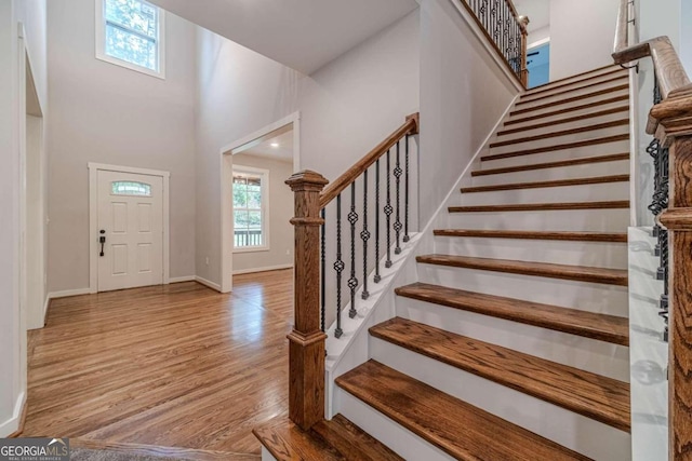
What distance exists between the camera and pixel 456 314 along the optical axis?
157cm

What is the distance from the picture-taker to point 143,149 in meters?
5.24

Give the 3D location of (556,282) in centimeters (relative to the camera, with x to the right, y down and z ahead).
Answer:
(103, 25, 148)

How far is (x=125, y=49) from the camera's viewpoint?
511 cm

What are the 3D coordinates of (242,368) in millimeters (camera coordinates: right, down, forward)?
(-789, 1057, 2312)

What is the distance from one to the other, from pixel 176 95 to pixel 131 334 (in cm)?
446

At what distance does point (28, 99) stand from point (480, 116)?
429 centimetres

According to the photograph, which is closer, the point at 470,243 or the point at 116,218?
the point at 470,243

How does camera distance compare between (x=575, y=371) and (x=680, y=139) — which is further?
(x=575, y=371)

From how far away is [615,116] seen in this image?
263 centimetres

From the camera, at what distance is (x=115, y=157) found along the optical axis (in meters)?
4.98

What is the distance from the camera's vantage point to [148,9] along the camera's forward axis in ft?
17.3

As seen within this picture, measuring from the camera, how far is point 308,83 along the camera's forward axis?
3045 millimetres

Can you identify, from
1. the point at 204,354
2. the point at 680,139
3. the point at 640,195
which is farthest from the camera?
the point at 204,354

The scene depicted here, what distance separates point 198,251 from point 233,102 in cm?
281

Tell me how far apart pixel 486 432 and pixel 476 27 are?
326 centimetres

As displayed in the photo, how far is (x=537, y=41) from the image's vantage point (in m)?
6.82

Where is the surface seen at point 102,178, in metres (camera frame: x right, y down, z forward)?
(-3.92, -0.84, 4.87)

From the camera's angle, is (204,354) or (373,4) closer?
(373,4)

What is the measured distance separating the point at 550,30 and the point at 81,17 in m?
7.98

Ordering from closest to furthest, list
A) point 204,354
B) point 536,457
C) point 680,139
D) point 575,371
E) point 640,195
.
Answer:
point 680,139, point 536,457, point 575,371, point 640,195, point 204,354

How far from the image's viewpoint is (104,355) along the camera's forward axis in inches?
99.7

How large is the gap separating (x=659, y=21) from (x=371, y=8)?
5.14ft
